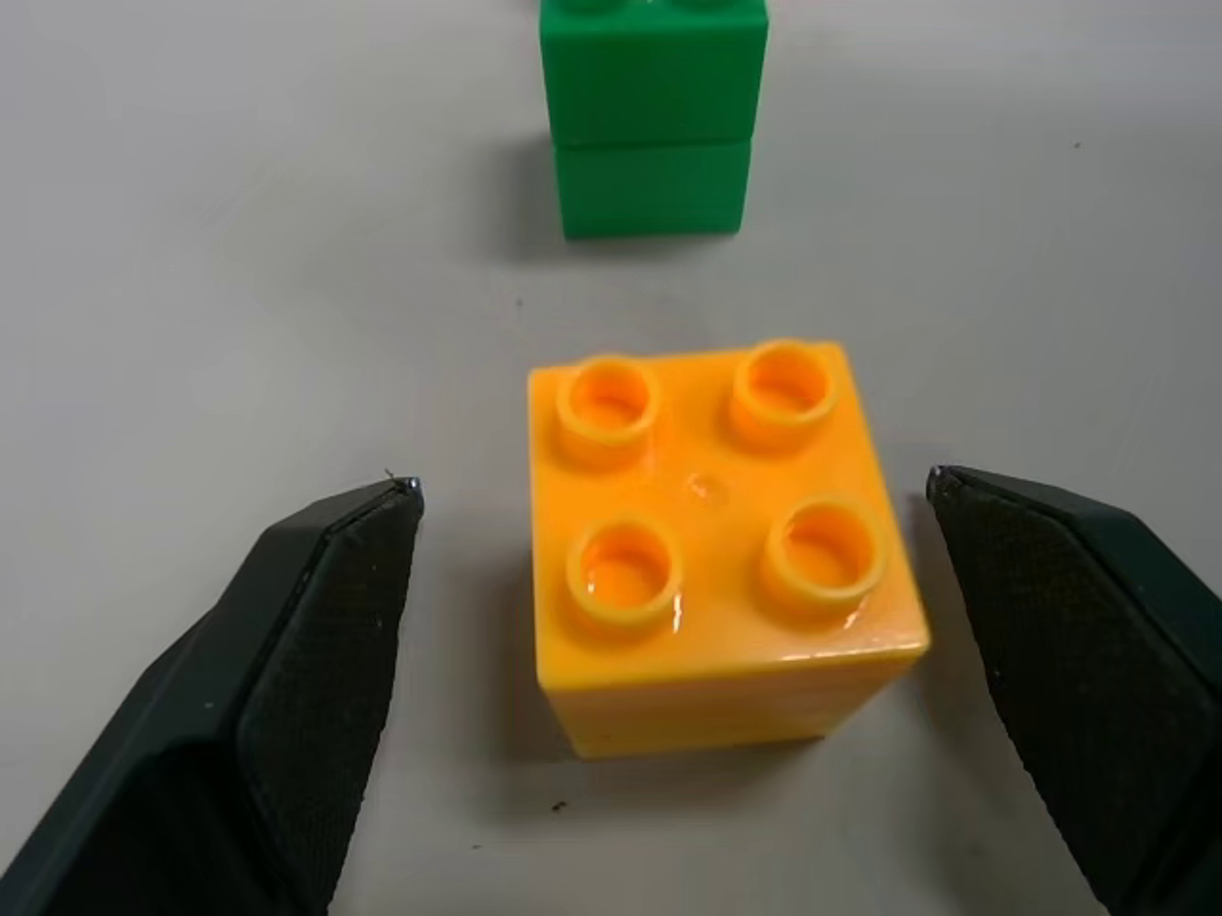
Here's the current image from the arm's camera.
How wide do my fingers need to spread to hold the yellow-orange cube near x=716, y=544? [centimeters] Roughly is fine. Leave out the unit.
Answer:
4
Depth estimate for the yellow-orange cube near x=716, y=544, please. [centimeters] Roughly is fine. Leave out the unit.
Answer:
7
